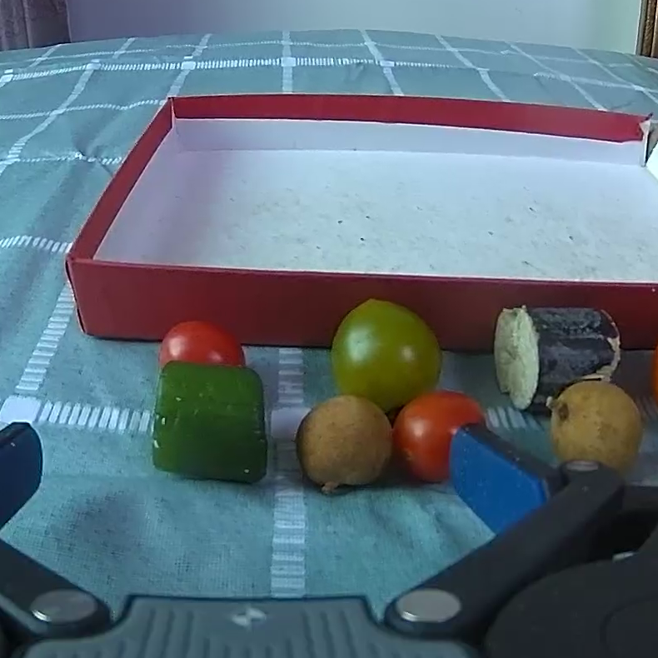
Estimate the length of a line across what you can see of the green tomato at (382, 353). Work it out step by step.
Actual size ≈ 3.5 cm
Edges: (335, 334), (438, 377)
Size in pixels = √((438 − 335)² + (377 − 334)²) = 112 px
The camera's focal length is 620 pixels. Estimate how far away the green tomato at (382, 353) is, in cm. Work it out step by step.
Depth = focal length × actual size / size in pixels = 620 × 3.5 / 112 = 19.4 cm
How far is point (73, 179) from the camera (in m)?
0.35
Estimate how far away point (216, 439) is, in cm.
15.8
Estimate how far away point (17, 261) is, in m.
0.28
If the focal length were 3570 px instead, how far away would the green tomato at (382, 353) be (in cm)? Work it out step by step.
Depth = focal length × actual size / size in pixels = 3570 × 3.5 / 112 = 111.6 cm
